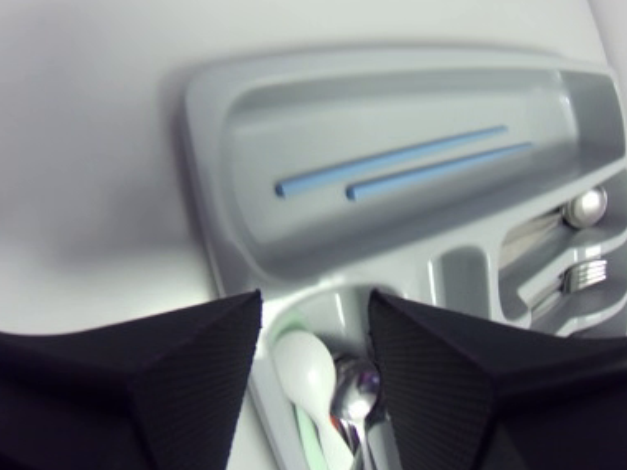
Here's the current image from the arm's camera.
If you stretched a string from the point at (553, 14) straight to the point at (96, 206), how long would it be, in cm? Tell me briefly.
Close to 43.2 cm.
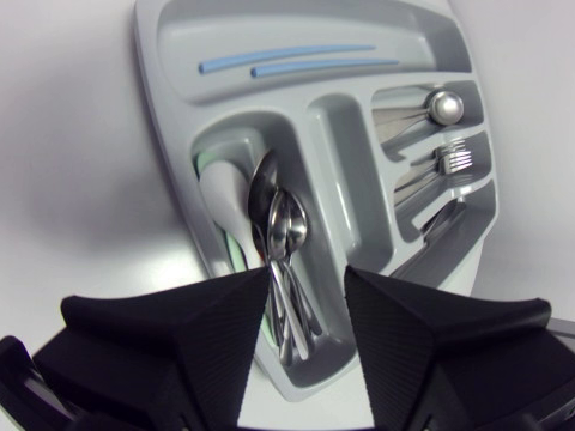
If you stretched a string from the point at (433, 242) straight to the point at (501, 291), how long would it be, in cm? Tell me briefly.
Close to 53.3 cm.
